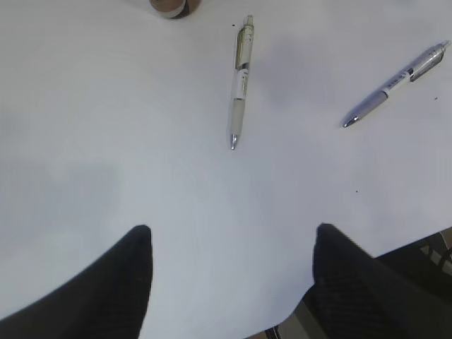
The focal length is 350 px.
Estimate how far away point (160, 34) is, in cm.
38.8
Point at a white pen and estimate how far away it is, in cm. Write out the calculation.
Position in the image: (245, 37)
Endpoints: (233, 149), (247, 16)
Apparent span = sqrt((247 - 233)^2 + (149 - 16)^2) = 134 px
Actual span: about 15.0 cm
Depth = focal length * actual span / apparent span = 350 * 15.0 / 134 = 39.2 cm
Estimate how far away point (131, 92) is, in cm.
38.2
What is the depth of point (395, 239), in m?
0.361
